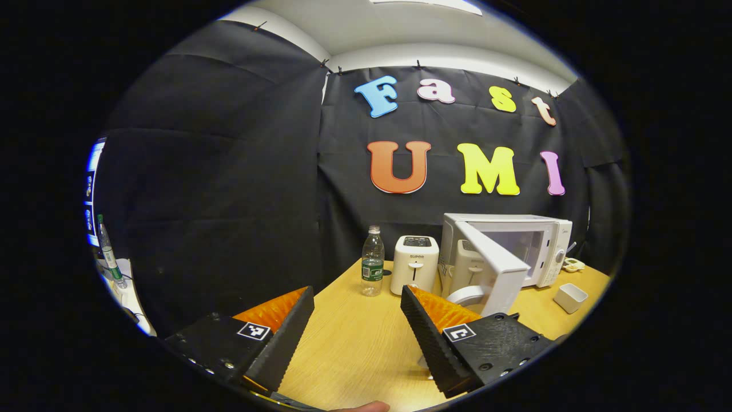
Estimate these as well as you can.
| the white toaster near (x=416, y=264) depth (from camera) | 42.5 cm |
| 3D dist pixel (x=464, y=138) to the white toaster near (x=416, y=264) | 75.7 cm |
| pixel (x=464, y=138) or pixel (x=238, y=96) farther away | pixel (x=464, y=138) |
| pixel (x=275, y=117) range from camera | 66.7 cm |
